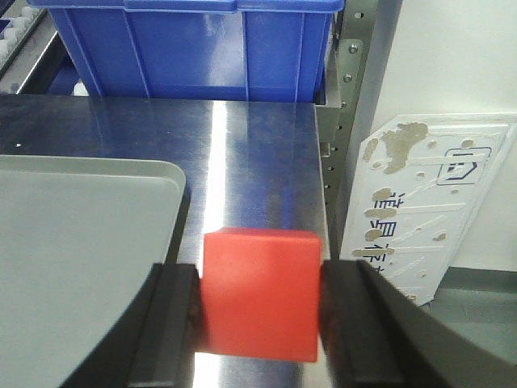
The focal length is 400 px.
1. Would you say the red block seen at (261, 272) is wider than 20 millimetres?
Yes
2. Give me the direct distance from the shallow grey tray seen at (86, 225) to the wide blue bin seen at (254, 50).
Looks like 287 millimetres.
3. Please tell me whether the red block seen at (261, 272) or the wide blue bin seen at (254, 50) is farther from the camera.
My answer is the wide blue bin.
